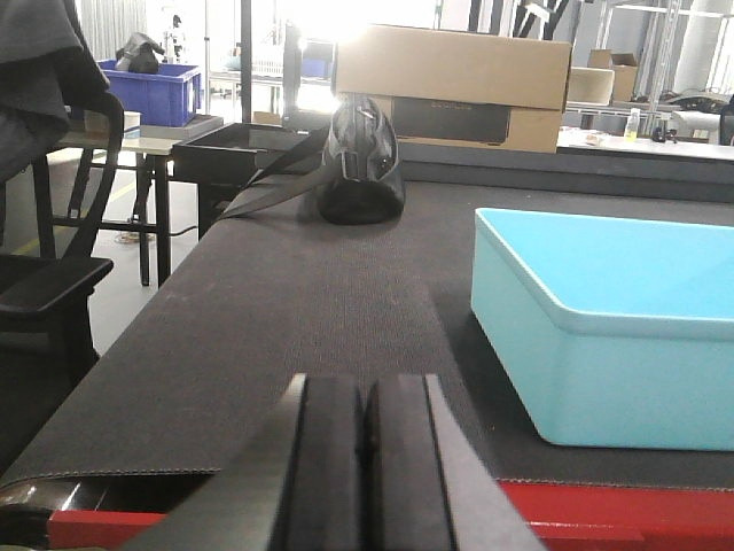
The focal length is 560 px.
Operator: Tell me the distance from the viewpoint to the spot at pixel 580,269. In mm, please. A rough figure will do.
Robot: 569 mm
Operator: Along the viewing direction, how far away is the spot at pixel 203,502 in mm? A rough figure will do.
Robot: 76 mm
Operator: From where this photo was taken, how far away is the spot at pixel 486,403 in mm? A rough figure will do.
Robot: 402 mm
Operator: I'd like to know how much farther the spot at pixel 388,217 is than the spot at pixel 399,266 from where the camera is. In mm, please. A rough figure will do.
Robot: 212 mm
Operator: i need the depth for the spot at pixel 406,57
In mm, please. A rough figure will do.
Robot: 1152 mm
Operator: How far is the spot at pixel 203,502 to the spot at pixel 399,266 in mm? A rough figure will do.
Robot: 589 mm
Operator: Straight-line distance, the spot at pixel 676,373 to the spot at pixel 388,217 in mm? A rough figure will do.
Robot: 545 mm
